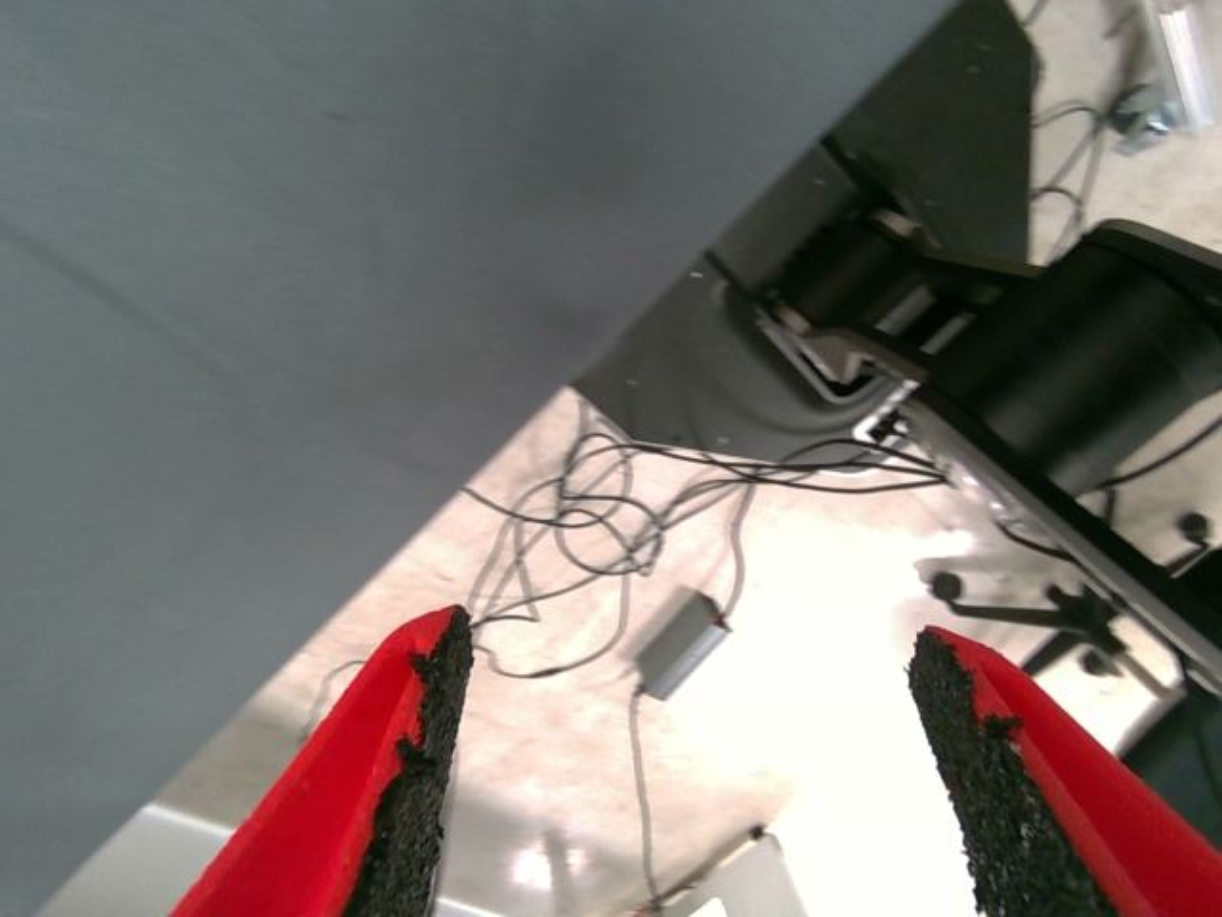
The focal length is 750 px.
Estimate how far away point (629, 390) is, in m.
0.893
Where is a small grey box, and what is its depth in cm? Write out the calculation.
Location: (697, 629)
Endpoints: (643, 686), (716, 606)
Size in the image = √((716 − 643)² + (686 − 606)²) = 108 px
Physical size ≈ 22.3 cm
Depth = focal length × physical size ÷ size in the image = 750 × 22.3 ÷ 108 = 154.9 cm
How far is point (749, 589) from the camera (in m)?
1.505
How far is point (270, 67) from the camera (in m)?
0.160
